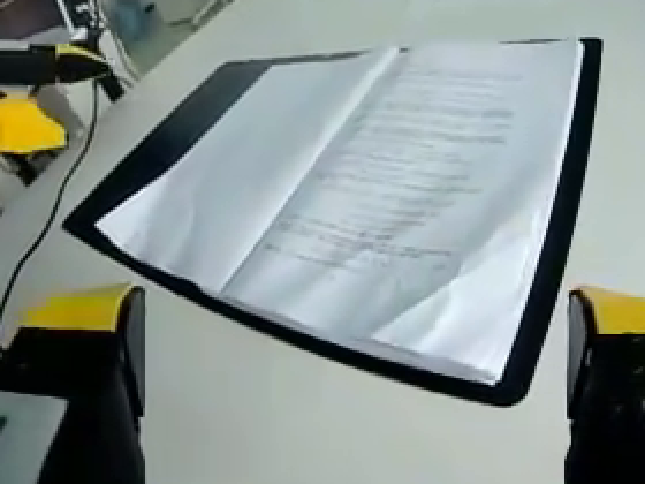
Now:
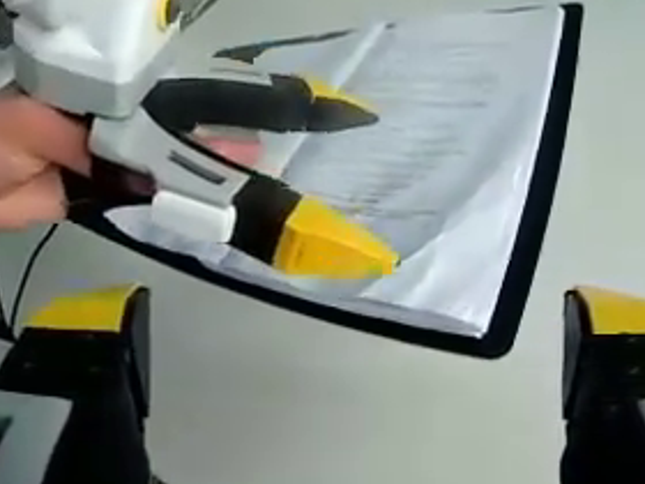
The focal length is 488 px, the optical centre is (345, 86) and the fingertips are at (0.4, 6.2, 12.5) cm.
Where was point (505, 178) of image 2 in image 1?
[523, 220]
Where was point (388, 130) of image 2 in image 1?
[400, 162]
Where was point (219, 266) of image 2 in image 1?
[220, 294]
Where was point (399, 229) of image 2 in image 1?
[412, 268]
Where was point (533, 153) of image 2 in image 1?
[552, 193]
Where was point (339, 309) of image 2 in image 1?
[348, 349]
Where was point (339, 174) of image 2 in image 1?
[350, 205]
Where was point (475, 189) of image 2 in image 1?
[491, 231]
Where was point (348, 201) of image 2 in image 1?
[359, 235]
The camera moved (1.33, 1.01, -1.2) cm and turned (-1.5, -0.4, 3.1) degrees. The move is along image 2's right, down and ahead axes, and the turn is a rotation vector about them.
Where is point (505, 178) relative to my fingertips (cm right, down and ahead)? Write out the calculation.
Match in image 1: (523, 220)
Lens distortion: too large to triangulate
Estimated depth ≈ 26.8 cm
Right of the camera ≈ 9.2 cm
Down from the camera ≈ 5.3 cm
From the fingertips = (right, down, depth) - fingertips = (9.2, 5.3, 26.8) - (0.4, 6.2, 12.5) = (8.8, -0.9, 14.3) cm
Between the fingers? no
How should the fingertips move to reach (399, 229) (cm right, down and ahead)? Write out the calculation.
Match in image 1: (412, 268)
Lens distortion: too large to triangulate
Estimated depth ≈ 27.1 cm
Right of the camera ≈ 3.1 cm
Down from the camera ≈ 8.2 cm
From the fingertips = (right, down, depth) - fingertips = (3.1, 8.2, 27.1) - (0.4, 6.2, 12.5) = (2.7, 2.0, 14.6) cm
Between the fingers? no
